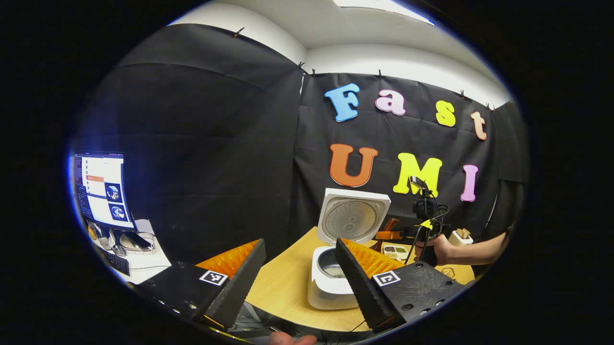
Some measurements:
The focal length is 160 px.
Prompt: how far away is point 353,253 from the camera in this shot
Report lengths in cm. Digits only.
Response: 11.0

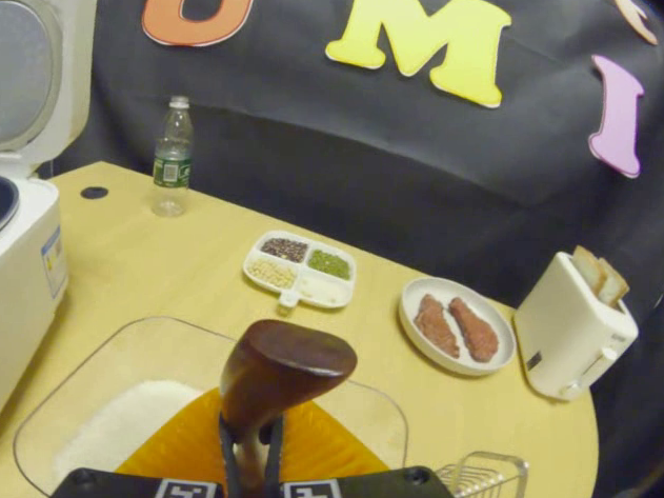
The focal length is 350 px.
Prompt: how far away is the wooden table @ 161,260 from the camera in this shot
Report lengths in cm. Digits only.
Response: 42.6

